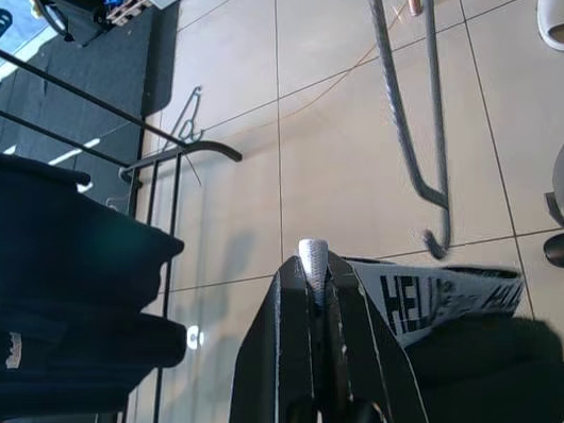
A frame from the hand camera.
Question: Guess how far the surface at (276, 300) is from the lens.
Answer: 83 mm.

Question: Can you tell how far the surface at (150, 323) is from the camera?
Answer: 901 mm.

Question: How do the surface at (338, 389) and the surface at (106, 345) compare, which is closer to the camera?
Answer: The surface at (338, 389).

